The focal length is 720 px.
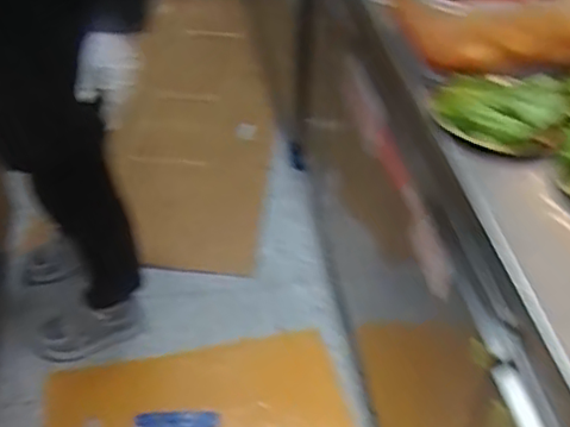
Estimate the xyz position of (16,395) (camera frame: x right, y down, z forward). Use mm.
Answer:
(-545, 368, 1449)

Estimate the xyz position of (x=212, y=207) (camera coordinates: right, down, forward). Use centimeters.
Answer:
(-18.5, -1.6, 183.0)

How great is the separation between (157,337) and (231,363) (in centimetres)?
17.1

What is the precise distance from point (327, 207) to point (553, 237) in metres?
0.905

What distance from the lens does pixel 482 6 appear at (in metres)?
0.938

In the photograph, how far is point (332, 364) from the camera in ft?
5.115

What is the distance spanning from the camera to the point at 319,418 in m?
1.510

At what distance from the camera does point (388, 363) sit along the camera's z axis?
1.493m

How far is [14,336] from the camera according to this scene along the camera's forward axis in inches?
58.58

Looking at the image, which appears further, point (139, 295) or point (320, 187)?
point (320, 187)

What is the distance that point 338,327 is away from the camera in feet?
5.314

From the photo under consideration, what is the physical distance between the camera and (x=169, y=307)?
159.4cm

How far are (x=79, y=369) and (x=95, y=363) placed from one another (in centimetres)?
4.0

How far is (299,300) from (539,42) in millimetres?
859

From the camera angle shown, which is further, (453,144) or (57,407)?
(57,407)

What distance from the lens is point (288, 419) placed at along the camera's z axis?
1509mm

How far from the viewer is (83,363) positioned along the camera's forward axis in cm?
154.4

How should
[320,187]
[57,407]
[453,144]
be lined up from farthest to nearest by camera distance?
[320,187], [57,407], [453,144]

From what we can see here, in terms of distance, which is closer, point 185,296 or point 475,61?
point 475,61

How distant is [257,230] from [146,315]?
417mm

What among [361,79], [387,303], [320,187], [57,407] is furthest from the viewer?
[320,187]

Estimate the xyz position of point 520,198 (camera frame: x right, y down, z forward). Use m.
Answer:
(0.277, -0.019, 0.870)

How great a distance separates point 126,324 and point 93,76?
2.410 feet
